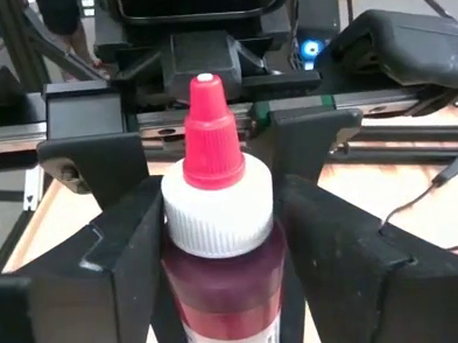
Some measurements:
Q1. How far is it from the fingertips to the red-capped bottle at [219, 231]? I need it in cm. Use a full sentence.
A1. The red-capped bottle at [219, 231] sits 2.7 cm from the gripper's fingertips.

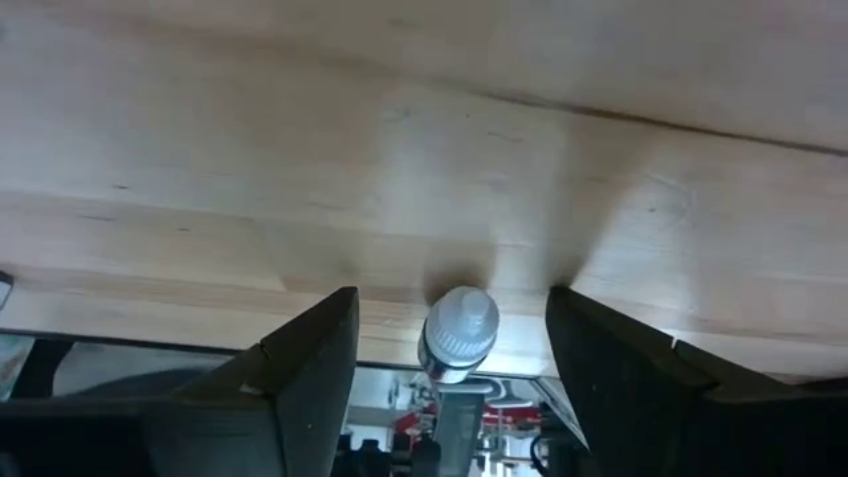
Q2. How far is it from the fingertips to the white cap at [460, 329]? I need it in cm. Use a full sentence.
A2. The white cap at [460, 329] sits 1.0 cm from the gripper's fingertips.

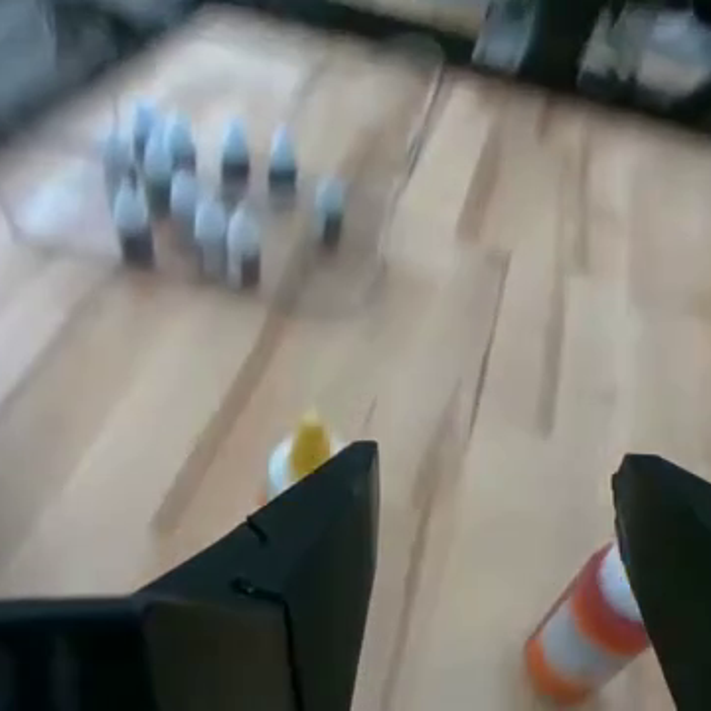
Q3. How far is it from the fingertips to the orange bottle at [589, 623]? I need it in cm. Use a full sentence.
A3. The orange bottle at [589, 623] sits 14.6 cm from the gripper's fingertips.

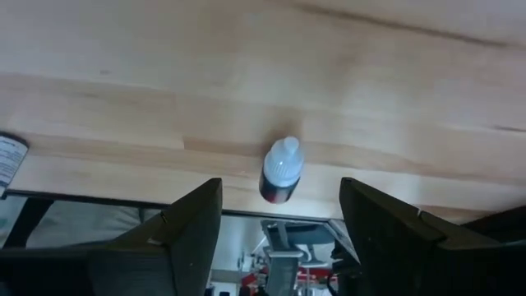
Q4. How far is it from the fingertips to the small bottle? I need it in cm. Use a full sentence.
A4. The small bottle sits 1.0 cm from the gripper's fingertips.

